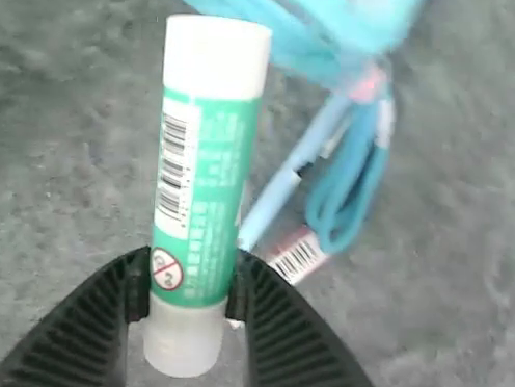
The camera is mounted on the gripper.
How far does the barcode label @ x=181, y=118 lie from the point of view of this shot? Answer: 10.2 cm.
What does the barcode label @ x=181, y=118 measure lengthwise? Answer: 3.2 cm.
